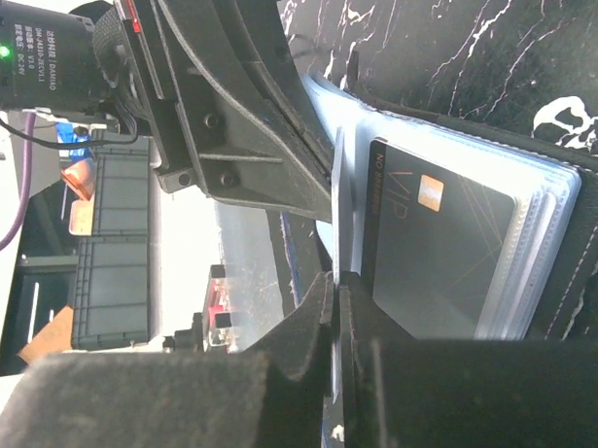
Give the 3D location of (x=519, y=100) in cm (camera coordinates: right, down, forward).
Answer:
(8.3, -4.7, 15.0)

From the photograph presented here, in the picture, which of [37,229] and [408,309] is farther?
[37,229]

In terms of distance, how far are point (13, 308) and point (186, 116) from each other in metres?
2.73

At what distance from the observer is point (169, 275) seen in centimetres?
239.0

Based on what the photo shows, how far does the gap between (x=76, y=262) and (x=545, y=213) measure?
258.9 cm

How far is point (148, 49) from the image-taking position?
0.19 metres

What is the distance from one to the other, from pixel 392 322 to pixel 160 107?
0.538ft

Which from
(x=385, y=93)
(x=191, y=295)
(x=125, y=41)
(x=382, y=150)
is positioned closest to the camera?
(x=382, y=150)

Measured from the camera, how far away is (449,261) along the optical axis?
13.3 cm

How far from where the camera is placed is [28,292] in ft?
8.17

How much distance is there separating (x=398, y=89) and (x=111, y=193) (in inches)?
105.12

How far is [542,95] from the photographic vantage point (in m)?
0.14

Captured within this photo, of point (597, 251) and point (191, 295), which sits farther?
point (191, 295)

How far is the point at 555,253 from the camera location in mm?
109

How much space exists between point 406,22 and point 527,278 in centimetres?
16.8

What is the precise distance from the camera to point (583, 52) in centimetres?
12.5

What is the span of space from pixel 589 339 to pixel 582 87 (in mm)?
81

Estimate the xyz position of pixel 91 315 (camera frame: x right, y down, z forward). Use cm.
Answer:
(-103.3, 46.0, 222.8)

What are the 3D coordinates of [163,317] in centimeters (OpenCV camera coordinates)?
(-69.3, 48.5, 226.6)

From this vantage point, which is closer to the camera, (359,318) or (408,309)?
(359,318)

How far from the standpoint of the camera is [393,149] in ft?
0.46

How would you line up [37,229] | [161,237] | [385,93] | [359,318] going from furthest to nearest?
1. [37,229]
2. [161,237]
3. [385,93]
4. [359,318]

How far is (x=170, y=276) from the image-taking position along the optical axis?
239.1cm
